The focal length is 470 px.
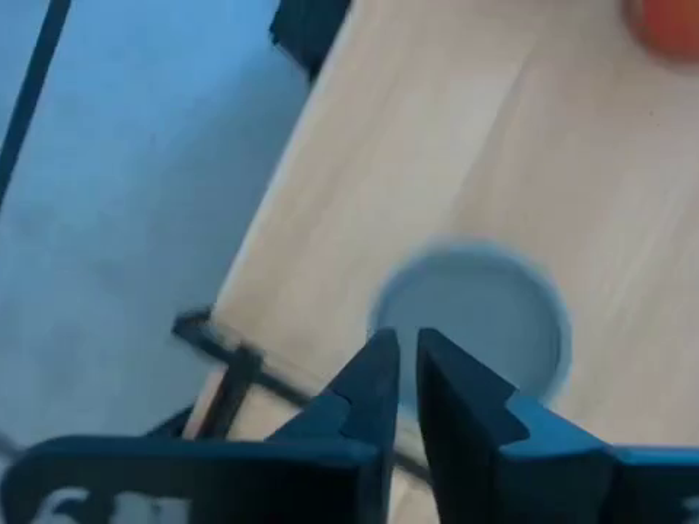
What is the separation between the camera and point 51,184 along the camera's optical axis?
1444 mm

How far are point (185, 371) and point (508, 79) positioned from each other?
1340mm

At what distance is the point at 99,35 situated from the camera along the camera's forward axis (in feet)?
4.520

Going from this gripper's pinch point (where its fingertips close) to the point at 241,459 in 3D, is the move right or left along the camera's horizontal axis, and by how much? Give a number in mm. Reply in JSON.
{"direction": "left", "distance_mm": 21}

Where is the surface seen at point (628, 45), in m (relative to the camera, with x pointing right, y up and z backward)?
(0.124, 0.096, -0.205)

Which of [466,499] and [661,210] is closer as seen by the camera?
[466,499]

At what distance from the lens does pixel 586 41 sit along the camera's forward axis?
209 millimetres

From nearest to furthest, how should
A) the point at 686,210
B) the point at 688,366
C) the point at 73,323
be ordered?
the point at 686,210
the point at 688,366
the point at 73,323

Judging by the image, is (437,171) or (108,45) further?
(108,45)

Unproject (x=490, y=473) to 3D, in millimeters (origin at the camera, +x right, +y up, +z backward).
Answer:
(18, -27, -60)

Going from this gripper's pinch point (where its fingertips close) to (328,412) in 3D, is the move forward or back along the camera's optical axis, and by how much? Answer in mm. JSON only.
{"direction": "back", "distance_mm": 43}

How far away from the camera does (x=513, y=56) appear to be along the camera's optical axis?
0.216m

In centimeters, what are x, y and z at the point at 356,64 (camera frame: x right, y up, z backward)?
(0.3, 9.7, -23.2)

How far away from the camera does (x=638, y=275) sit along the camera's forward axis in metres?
0.208

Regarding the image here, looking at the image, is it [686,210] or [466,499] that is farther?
[686,210]

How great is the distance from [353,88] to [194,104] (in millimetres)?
1212

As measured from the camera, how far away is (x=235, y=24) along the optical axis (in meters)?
1.270

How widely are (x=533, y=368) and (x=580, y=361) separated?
0.021m

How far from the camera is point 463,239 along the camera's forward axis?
224 mm

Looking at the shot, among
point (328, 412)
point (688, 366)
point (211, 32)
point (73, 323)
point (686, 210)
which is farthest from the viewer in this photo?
point (73, 323)

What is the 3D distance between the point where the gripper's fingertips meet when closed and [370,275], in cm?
12.8

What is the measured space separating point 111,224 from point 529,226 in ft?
4.659

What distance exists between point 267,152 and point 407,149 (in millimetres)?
1092

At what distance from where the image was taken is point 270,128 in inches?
49.59

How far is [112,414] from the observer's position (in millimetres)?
1439

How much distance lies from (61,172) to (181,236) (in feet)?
1.466

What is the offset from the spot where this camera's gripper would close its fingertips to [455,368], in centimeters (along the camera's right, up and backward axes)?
(0.6, 0.1, 2.7)
